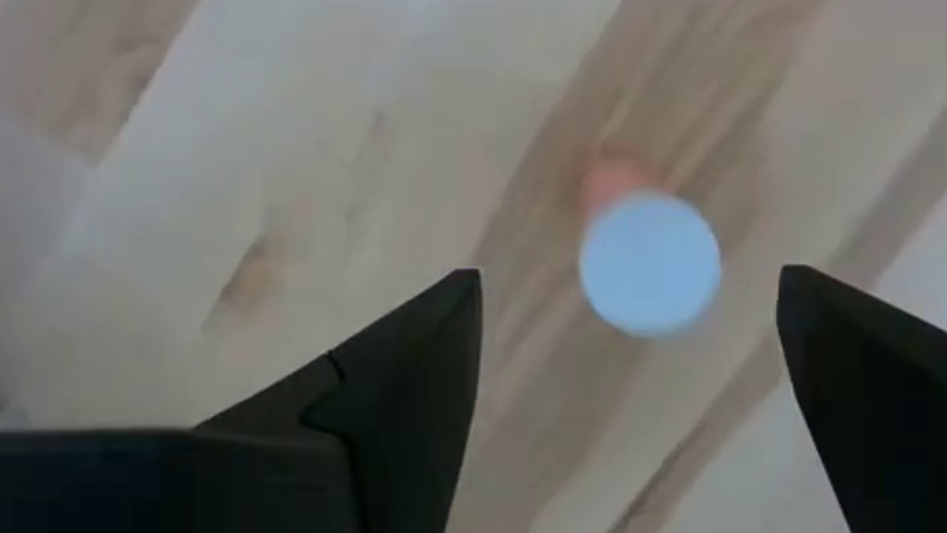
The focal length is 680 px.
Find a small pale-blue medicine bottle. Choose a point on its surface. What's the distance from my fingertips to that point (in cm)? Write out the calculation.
Where the fingertips would meet: at (631, 300), depth ~ 11.0 cm
Small pale-blue medicine bottle: at (650, 263), depth ~ 12.6 cm
Forward = object depth - fingertip depth = 12.6 - 11.0 = 1.6 cm
Right of the fingertips ~ 0.5 cm
Down from the fingertips ~ -0.4 cm
Total distance = sqrt(forward**2 + right**2 + down**2) = sqrt(1.6**2 + 0.5**2 + (-0.4)**2) = 1.7 cm
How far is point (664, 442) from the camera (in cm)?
20.1
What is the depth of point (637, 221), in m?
0.125
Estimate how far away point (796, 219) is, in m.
0.189
